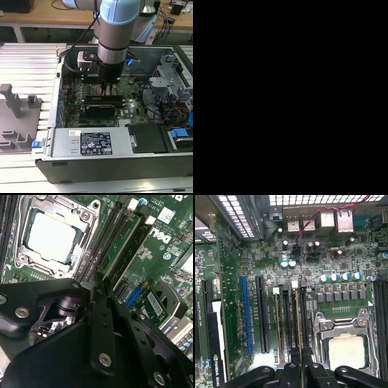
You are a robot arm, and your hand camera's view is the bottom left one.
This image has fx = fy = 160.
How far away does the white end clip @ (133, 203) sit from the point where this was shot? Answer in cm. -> 13.8
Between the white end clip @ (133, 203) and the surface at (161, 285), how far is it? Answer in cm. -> 8.1
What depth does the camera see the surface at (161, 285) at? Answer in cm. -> 16.2
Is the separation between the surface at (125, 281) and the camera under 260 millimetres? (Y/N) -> Y
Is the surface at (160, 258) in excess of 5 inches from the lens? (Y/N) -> Y
